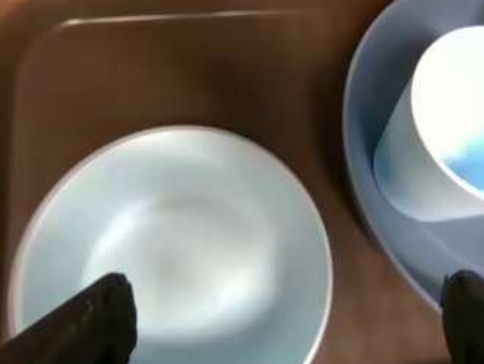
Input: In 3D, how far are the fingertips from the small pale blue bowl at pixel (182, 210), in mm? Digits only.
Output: 151
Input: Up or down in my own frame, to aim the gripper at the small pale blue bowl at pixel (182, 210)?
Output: down
